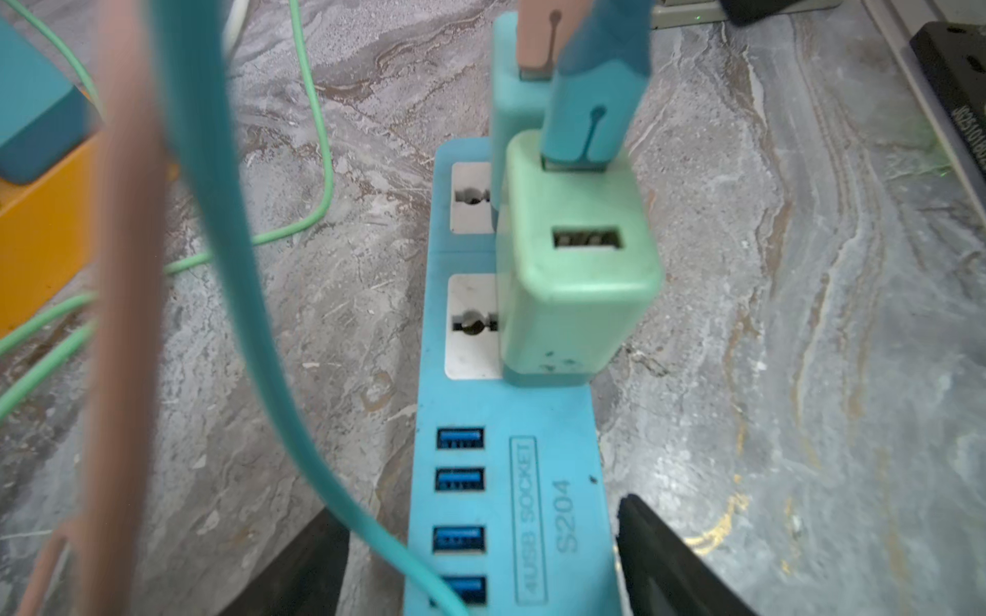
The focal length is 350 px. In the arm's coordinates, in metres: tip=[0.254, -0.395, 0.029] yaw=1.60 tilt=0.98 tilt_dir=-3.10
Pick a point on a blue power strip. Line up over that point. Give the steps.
Blue power strip: at (508, 527)
Spot straight below the gripper: (484, 510)
Offset right in the image ≈ 0.006 m
Offset up in the image ≈ -0.004 m
Image right, in the arm's axes = (cos(yaw), sin(yaw)) = (cos(1.60), sin(1.60)) = (-0.029, 1.000)
Image up, in the arm's axes = (-sin(yaw), cos(yaw)) = (-1.000, -0.029)
Move = offset right × image right + offset up × image up = 0.006 × (-0.029, 1.000) + (-0.004) × (-1.000, -0.029) = (0.004, 0.006) m
New position = tip + move = (0.254, -0.395) + (0.004, 0.006) = (0.258, -0.389) m
Distance to move = √(0.004² + 0.006²) = 0.007 m
Already lined up (within 0.02 m)? 0.007 < 0.02, so yes
